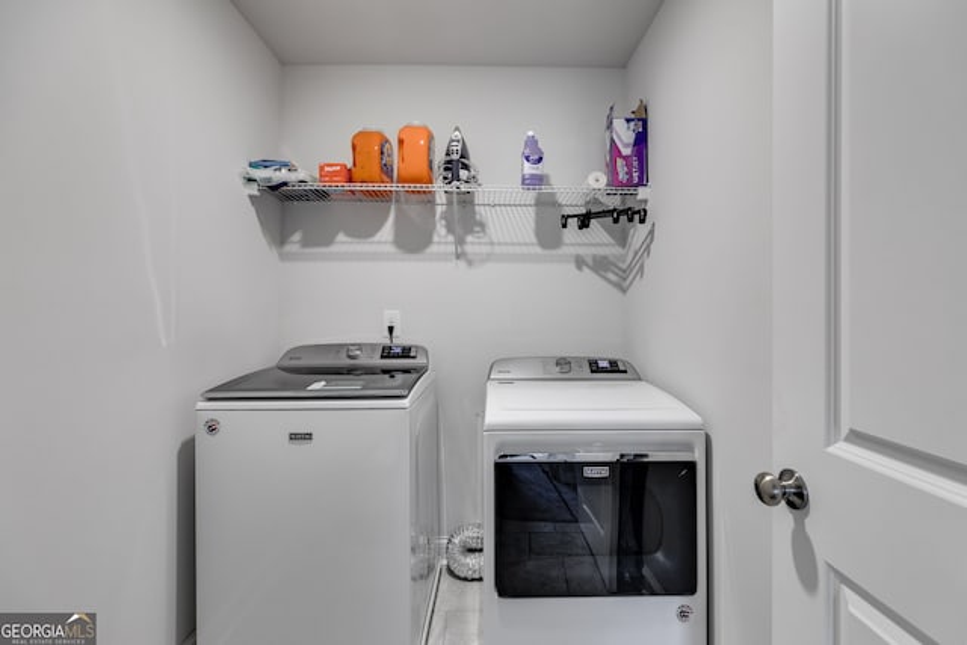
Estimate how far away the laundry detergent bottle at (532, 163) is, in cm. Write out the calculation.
Opposite edges: (533, 131), (532, 188)
Actual size: about 26.5 cm
Size in the image = sqrt((533 - 532)^2 + (188 - 131)^2) = 57 px
Focal length: about 430 px
Depth = focal length * actual size / size in the image = 430 * 26.5 / 57 = 199.9 cm
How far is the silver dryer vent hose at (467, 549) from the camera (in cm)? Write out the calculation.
Opposite edges: (466, 524), (466, 581)
Actual size: about 28.0 cm
Size in the image = 581 - 524 = 57 px
Depth = focal length * actual size / size in the image = 430 * 28.0 / 57 = 211.2 cm
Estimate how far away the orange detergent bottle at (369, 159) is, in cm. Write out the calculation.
Opposite edges: (372, 129), (372, 197)
Actual size: about 31.3 cm
Size in the image = 197 - 129 = 68 px
Depth = focal length * actual size / size in the image = 430 * 31.3 / 68 = 197.9 cm
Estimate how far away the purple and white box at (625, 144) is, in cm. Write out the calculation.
Opposite edges: (640, 101), (641, 187)
Actual size: about 38.4 cm
Size in the image = sqrt((641 - 640)^2 + (187 - 101)^2) = 86 px
Depth = focal length * actual size / size in the image = 430 * 38.4 / 86 = 192.0 cm
